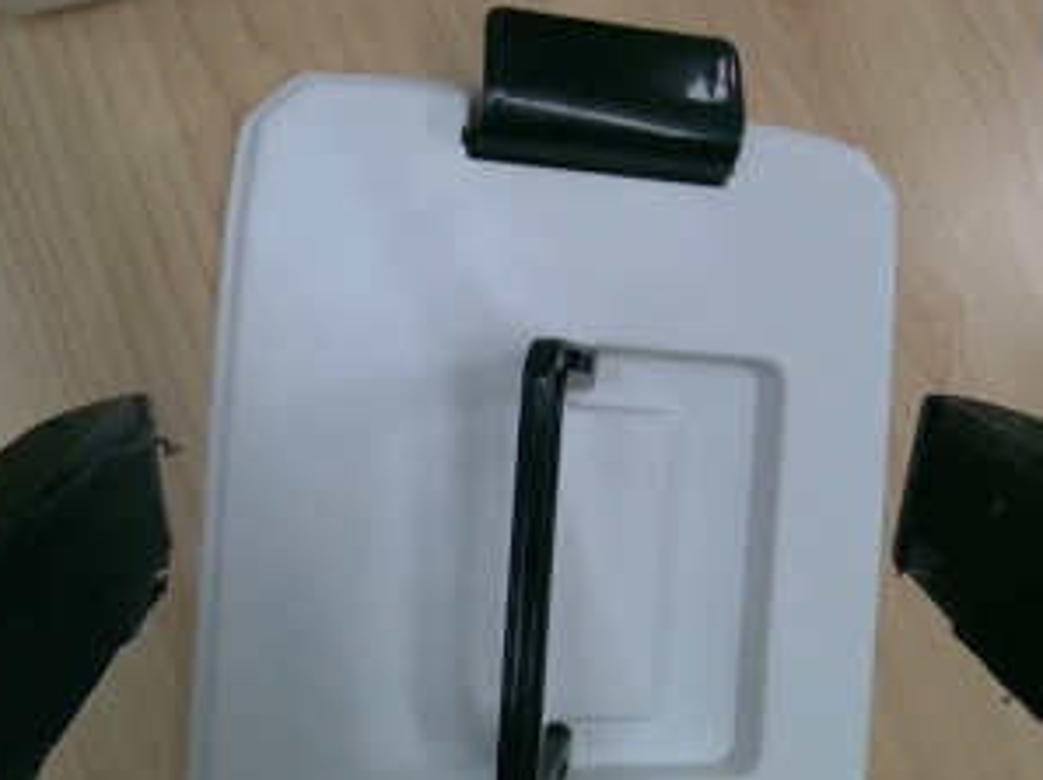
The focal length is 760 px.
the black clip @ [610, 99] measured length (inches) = 2.6
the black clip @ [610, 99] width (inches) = 1.4
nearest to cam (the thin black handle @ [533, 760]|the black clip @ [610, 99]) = thin black handle
